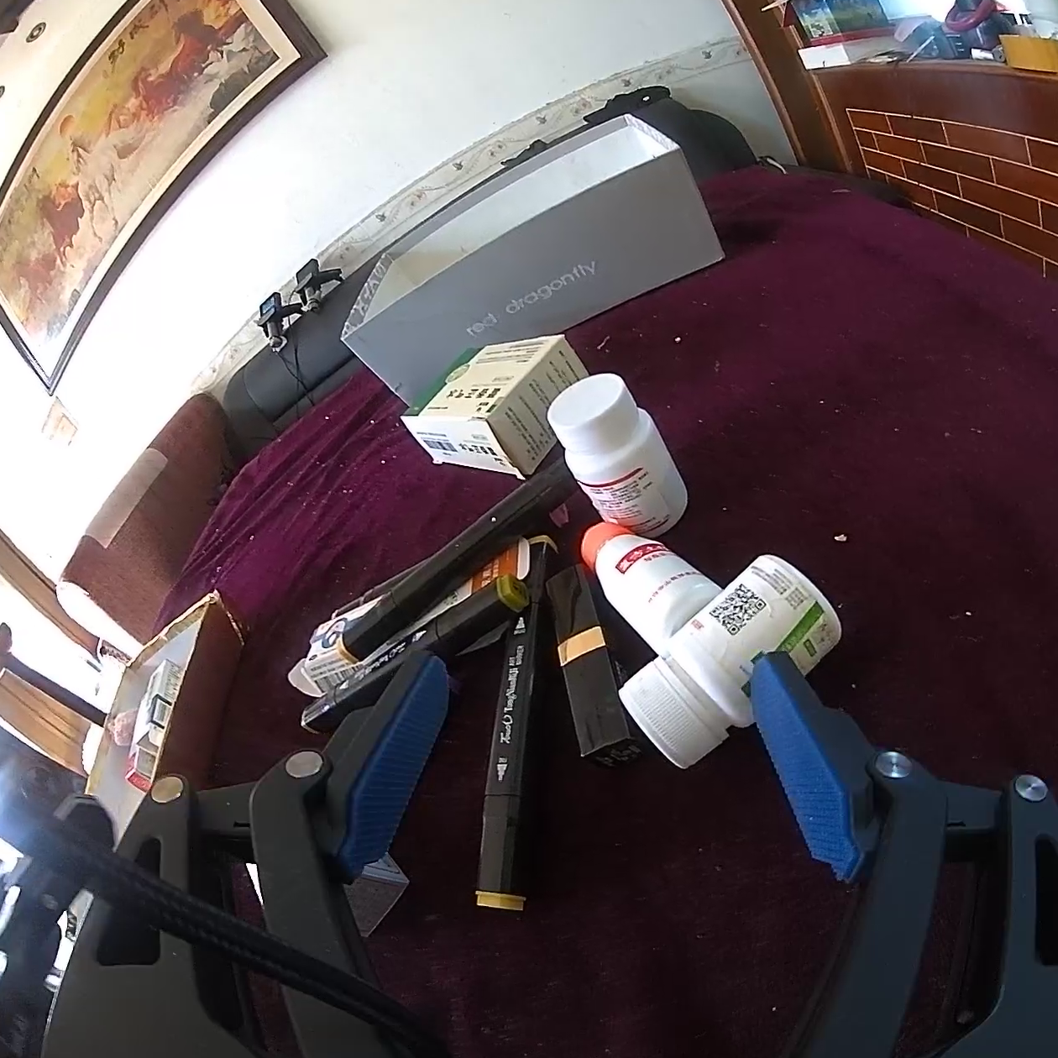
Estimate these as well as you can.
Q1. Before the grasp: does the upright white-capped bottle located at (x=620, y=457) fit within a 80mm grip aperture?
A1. yes

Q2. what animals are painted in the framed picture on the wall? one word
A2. horses

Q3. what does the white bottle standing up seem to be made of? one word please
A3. plastic

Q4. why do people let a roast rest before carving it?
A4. resting helps the meat hold on to its juices so it stays moist when you slice it.

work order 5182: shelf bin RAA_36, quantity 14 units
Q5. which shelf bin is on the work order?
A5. the shelf bin is RAA_36.

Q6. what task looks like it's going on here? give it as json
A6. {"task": "picking up small items from a cluttered pile with a gripper"}

